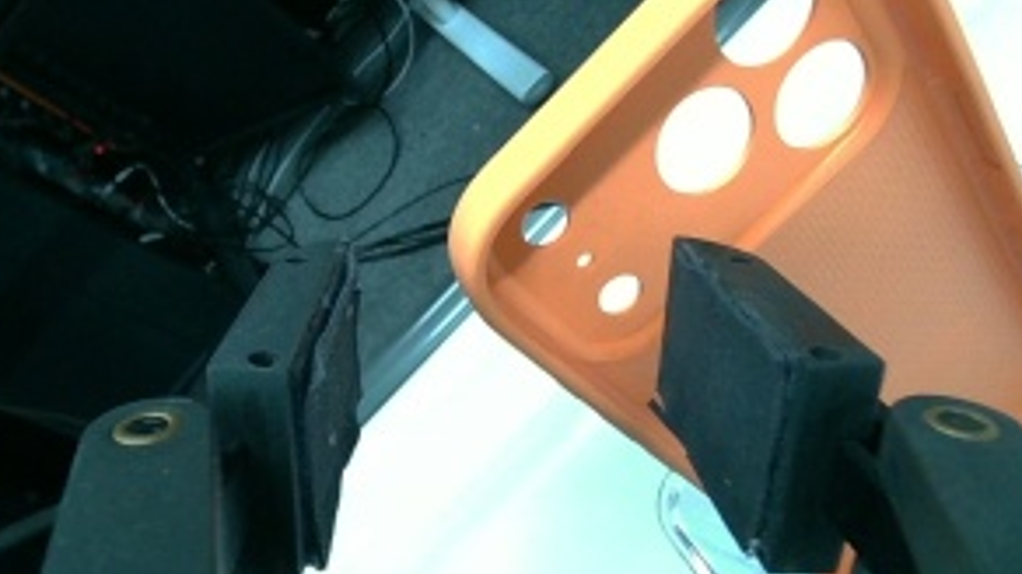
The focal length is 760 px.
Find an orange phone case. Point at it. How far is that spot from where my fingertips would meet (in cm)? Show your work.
Where the fingertips would meet: at (531, 314), depth ≈ 11.2 cm
Orange phone case: at (880, 204), depth ≈ 12.5 cm
Forward = object depth - fingertip depth = 12.5 - 11.2 = 1.3 cm
Right of the fingertips ≈ 5.9 cm
Down from the fingertips ≈ -1.8 cm
Total distance = sqrt(forward^2 + right^2 + down^2) = sqrt(1.3^2 + 5.9^2 + (-1.8)^2) = 6.3 cm
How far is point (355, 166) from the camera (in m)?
1.543
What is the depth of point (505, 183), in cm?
9.6
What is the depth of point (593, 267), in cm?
10.2
